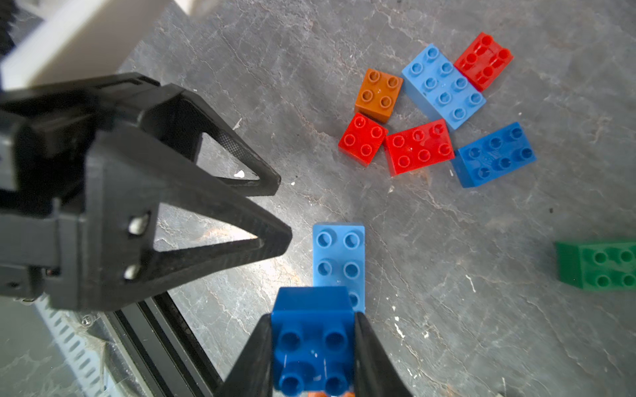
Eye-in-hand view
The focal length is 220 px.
So how far away from us is the dark blue oblong brick at pixel (493, 155) in this picture?
Answer:
17.7 centimetres
i need the depth for the red oblong brick at pixel (418, 145)
Answer:
18.5 centimetres
What's the distance from my viewpoint to point (533, 374)?
Answer:
18.6 centimetres
Tell me: point (389, 20) or the small red brick at pixel (483, 59), which is nearer the camera?
Answer:
the small red brick at pixel (483, 59)
Let me know the depth of the dark blue square brick at pixel (313, 347).
Answer:
8.4 centimetres
Which is further into the scene, point (325, 146) or the light blue long brick at pixel (339, 254)?
Answer:
point (325, 146)
How far from the camera would you say the red square brick at pixel (360, 138) is?
Answer:
19.0 centimetres
the depth at the orange square brick at pixel (379, 95)?
Answer:
18.9 centimetres
